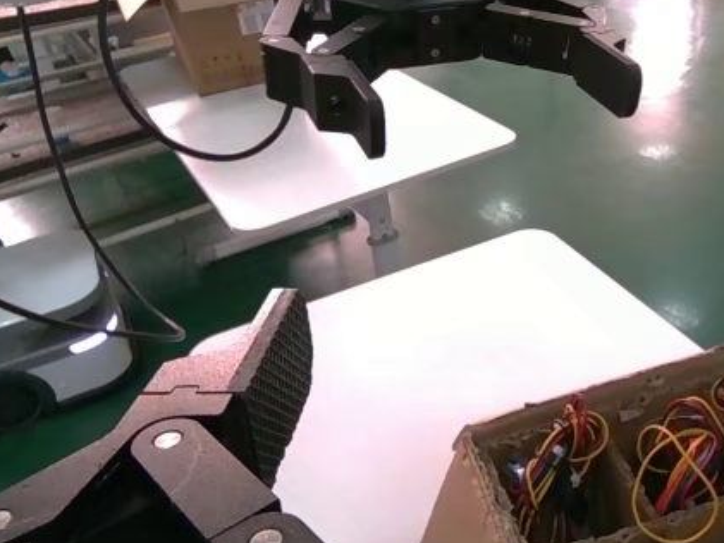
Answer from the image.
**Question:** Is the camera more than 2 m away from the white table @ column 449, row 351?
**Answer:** Nope

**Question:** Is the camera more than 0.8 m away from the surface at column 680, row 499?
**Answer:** Nope

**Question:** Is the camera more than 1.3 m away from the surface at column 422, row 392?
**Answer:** Nope

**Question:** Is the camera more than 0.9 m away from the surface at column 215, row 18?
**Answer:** Yep

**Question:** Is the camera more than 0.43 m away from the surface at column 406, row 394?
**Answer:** Yep

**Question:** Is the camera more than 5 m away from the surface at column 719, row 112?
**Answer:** Nope

